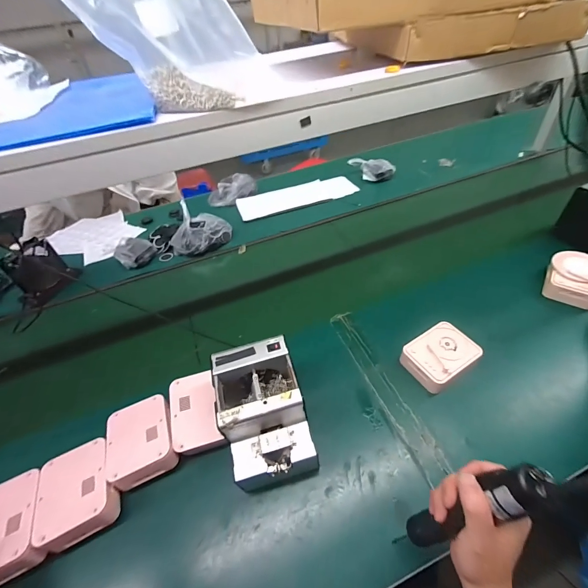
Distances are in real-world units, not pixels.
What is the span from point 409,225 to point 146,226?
0.896 m

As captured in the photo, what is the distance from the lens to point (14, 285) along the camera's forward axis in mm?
883

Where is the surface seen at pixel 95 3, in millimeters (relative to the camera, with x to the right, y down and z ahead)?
(-197, -289, 321)

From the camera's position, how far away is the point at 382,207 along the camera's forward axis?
3.337 ft

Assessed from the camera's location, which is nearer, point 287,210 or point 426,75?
point 426,75

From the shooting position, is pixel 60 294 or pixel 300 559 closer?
pixel 300 559

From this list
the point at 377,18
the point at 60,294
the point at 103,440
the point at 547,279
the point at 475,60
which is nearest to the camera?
the point at 377,18

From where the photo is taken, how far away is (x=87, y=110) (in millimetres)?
457

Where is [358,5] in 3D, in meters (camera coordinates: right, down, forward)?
(0.080, -0.356, 0.388)

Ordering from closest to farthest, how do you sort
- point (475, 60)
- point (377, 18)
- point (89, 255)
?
point (377, 18) → point (475, 60) → point (89, 255)

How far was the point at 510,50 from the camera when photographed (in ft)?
1.497

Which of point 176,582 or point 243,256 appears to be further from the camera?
point 243,256

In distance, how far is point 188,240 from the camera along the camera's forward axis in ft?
3.083

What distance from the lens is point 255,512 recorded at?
47.1 centimetres

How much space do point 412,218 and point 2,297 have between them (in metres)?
1.227

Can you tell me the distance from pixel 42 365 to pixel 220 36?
799mm

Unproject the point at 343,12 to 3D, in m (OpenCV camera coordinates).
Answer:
(0.062, -0.347, 0.389)

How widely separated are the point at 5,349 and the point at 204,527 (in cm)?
65.2

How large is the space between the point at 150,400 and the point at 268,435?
249 mm

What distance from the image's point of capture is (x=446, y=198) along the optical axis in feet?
3.294

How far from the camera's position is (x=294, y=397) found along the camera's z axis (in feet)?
1.449

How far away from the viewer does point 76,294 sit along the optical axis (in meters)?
0.956

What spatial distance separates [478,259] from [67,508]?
0.966 meters
